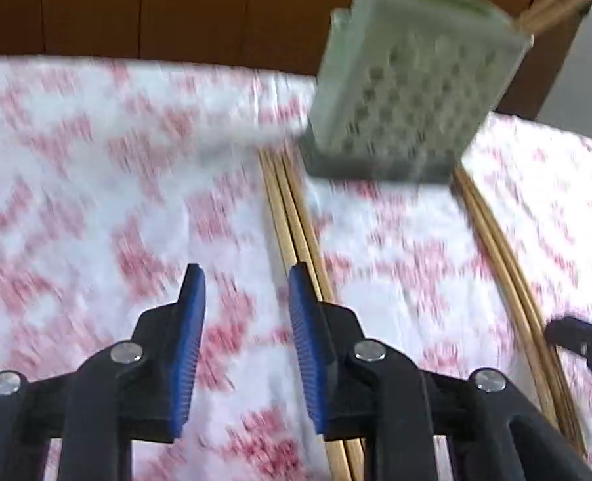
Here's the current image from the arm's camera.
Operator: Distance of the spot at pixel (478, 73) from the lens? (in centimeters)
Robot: Estimated at 22.7 cm.
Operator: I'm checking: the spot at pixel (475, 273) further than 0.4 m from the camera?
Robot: no
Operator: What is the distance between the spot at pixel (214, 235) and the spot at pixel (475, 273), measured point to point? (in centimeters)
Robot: approx 17.3 cm
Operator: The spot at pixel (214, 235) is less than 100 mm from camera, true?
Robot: no
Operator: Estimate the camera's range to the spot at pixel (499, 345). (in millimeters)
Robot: Its depth is about 221 mm.
